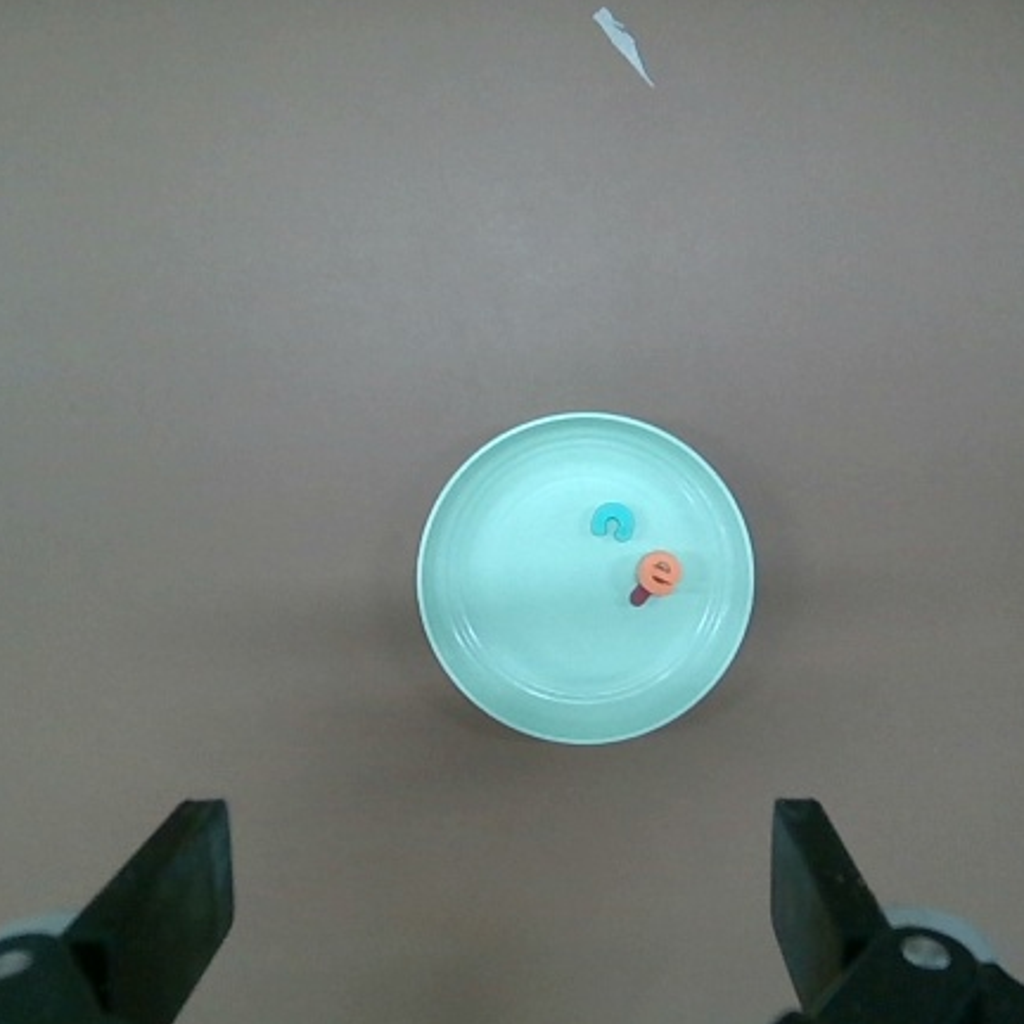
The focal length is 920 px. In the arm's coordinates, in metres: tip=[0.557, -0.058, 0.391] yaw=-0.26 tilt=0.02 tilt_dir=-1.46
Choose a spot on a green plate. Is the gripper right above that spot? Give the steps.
Green plate: at (508, 631)
Spot straight below the gripper: (540, 505)
Gap right in the picture ≈ -0.021 m
Gap up in the picture ≈ -0.076 m
Picture right, in the arm's axes = (cos(yaw), sin(yaw)) = (cos(-0.26), sin(-0.26)) = (0.966, -0.257)
Picture up, in the arm's axes = (-sin(yaw), cos(yaw)) = (0.257, 0.966)
Move = gap right × picture right + gap up × picture up = -0.021 × (0.966, -0.257) + (-0.076) × (0.257, 0.966) = (-0.040, -0.068) m
Target = tip + move = (0.557, -0.058) + (-0.040, -0.068) = (0.517, -0.126) m
Length of the move = √((-0.040)² + (-0.068)²) = 0.079 m
Lined up (within 0.02 m)? 0.079 ≥ 0.02, so no
